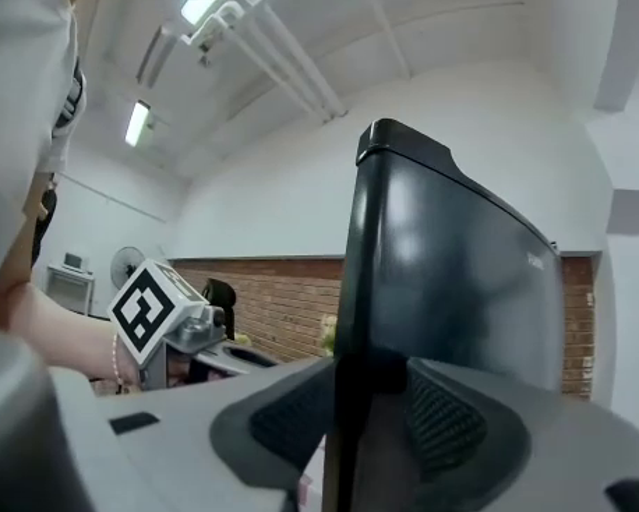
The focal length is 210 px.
point (398, 116) or point (480, 110) nearer camera - Point (480, 110)
3D distance between point (226, 116) and point (398, 116) - 2.43m
measured depth of point (303, 380) - 0.08m
point (226, 116) rearward offset from point (385, 209) - 2.51m
camera depth of point (207, 247) - 2.81m
camera depth of point (300, 197) - 1.78m
